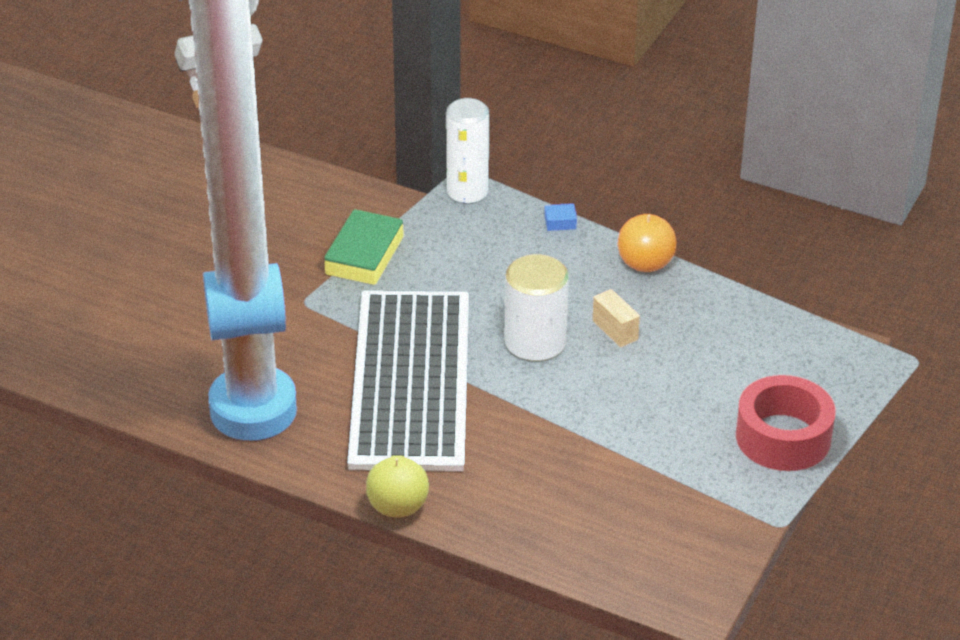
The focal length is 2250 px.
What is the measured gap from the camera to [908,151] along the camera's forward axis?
13.135 feet

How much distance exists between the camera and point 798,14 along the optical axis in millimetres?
3938

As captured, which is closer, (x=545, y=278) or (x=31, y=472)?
(x=545, y=278)

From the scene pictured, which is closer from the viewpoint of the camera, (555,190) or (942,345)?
(942,345)

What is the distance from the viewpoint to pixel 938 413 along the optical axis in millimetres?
3732

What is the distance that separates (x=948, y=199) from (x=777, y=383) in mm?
1698

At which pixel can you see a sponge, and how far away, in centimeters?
[364,247], 280.4 centimeters

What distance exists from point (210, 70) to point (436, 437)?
52.7 cm

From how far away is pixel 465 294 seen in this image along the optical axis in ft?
9.050

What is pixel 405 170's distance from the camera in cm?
415.0

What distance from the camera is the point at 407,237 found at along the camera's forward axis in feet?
9.400

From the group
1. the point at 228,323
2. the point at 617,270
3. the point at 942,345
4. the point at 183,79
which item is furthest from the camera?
the point at 183,79

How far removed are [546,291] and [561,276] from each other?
0.031 meters

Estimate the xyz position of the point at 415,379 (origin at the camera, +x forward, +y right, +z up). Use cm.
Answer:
(263.6, -7.5, -7.0)

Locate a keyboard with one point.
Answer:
(410,380)

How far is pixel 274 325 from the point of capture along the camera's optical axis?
2.490 metres

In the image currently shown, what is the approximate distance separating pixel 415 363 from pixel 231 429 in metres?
0.236

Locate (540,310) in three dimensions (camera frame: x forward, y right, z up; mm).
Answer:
(2631, 71, 11)

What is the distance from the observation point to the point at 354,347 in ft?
8.875
